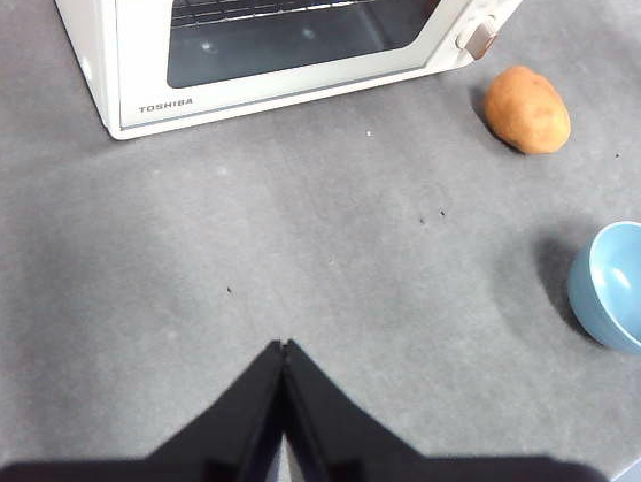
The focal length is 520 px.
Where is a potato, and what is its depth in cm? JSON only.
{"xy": [526, 111], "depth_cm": 50.6}
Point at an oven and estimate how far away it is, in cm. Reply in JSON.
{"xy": [285, 35], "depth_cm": 48.5}
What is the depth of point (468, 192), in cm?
50.1
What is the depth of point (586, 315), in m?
0.446
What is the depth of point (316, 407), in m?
0.094
